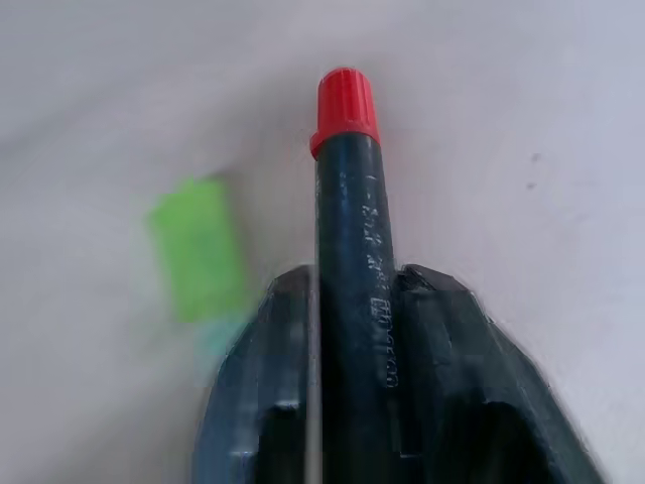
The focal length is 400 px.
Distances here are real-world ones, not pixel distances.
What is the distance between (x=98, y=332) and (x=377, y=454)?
7.9cm

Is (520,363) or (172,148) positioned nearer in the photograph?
(520,363)

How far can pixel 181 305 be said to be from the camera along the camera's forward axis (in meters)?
0.108

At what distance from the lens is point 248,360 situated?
6.4 centimetres

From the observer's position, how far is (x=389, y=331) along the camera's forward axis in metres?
0.077

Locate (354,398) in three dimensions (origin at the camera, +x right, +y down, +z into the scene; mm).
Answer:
(7, 28, 70)

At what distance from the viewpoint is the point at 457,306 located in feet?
0.230

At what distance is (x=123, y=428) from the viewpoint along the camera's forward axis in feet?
0.323

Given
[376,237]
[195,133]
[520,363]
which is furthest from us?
[195,133]

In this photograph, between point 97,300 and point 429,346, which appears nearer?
point 429,346

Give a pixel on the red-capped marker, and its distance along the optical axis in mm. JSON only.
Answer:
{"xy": [348, 202], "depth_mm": 93}

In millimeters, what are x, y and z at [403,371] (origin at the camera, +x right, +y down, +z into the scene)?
(16, 24, 72)

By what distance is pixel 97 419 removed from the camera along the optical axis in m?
0.098

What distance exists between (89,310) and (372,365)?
0.256 ft

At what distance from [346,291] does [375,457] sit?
31 millimetres

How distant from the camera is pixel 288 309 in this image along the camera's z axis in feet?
0.247

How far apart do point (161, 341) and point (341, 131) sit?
0.073 metres

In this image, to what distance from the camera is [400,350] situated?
0.245 feet
